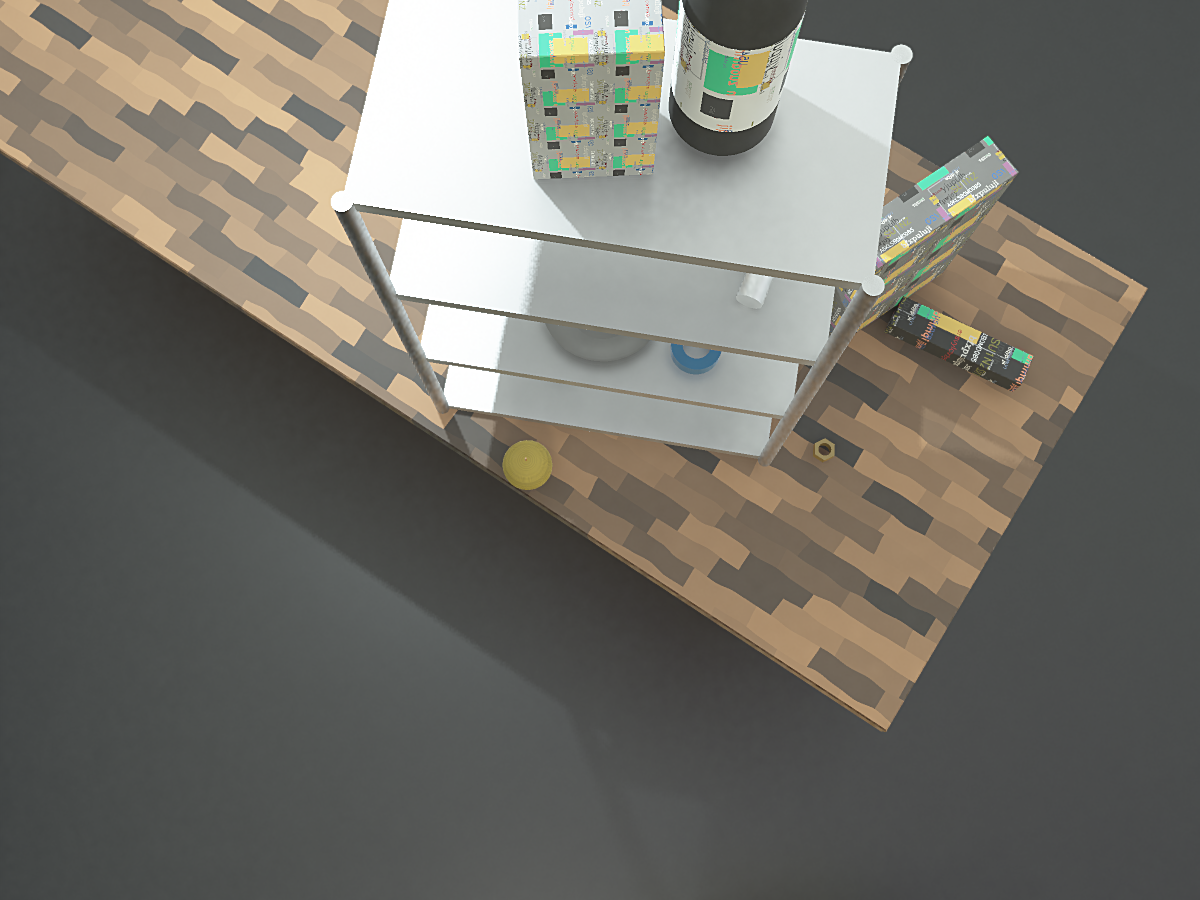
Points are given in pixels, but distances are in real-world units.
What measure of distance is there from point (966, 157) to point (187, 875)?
1.703 m

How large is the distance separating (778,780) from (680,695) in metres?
0.224

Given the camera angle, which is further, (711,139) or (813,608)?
(813,608)

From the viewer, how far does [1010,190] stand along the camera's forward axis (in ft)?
7.658

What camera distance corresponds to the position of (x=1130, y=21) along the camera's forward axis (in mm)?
2419

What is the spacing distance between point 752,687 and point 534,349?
3.251 feet

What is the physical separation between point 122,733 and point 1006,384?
1594mm

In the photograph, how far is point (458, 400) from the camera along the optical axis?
156.1cm

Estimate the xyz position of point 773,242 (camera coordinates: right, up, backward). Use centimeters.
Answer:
(13.9, 16.6, -94.9)

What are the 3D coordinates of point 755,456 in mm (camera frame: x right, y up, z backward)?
(203, -9, -1549)

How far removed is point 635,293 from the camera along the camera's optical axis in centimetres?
115.8

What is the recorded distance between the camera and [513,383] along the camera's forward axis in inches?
61.67

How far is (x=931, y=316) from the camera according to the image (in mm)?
1567

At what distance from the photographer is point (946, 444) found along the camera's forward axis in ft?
5.131

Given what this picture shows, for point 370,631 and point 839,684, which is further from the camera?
point 370,631

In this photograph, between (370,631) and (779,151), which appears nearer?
(779,151)

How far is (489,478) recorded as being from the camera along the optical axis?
7.224ft
